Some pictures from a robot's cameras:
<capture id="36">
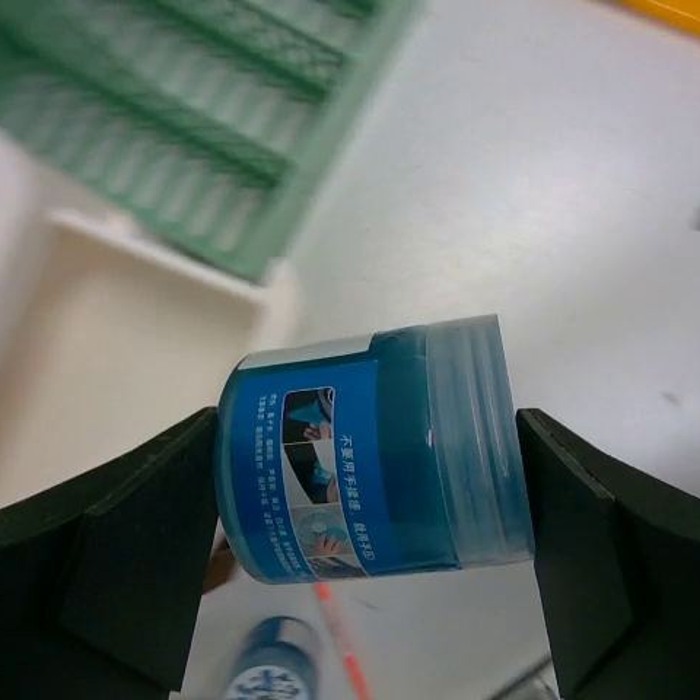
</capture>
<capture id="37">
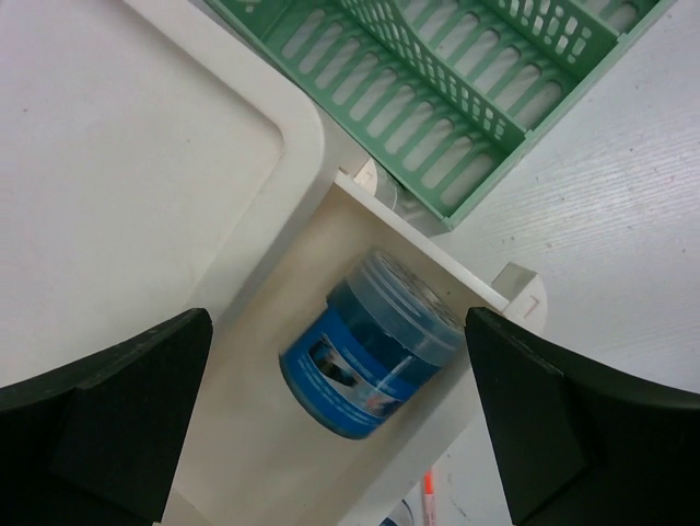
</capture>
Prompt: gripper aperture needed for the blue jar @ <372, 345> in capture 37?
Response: 54 mm

